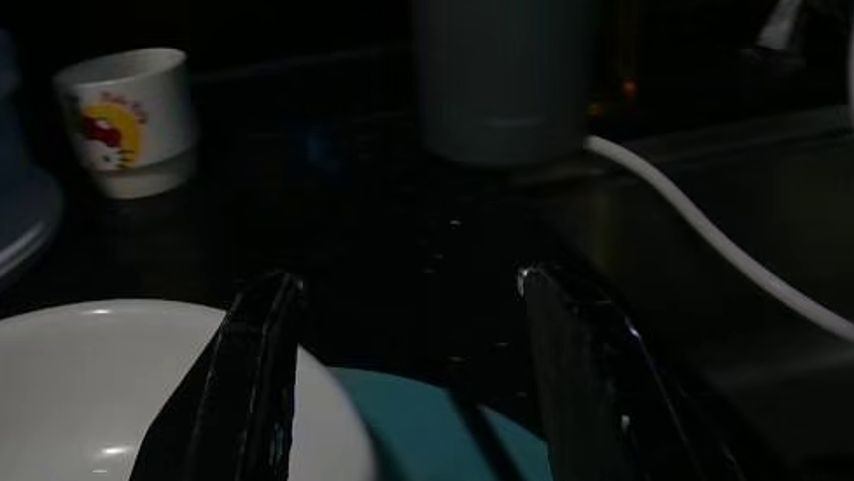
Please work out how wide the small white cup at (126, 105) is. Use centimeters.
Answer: about 7.7 cm
